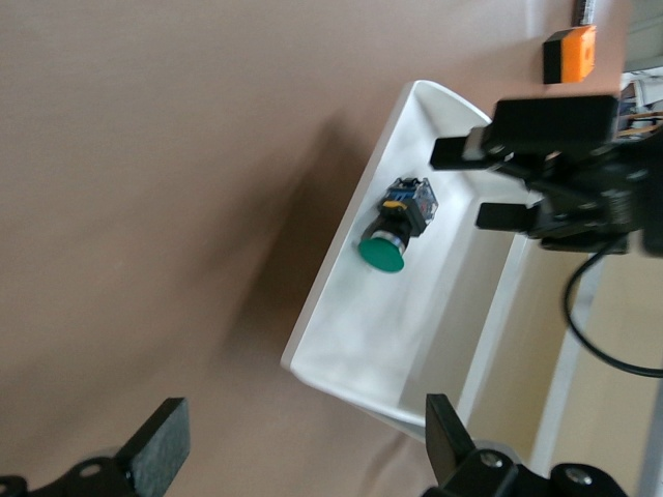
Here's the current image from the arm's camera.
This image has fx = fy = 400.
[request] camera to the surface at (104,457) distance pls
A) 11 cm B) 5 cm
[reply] A)
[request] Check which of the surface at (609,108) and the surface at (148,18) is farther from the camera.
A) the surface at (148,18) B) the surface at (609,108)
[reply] A)
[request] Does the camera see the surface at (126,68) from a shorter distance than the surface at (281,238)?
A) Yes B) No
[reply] A)
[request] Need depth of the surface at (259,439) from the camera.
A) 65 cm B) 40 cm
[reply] B)
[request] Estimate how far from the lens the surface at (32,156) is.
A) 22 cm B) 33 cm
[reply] A)
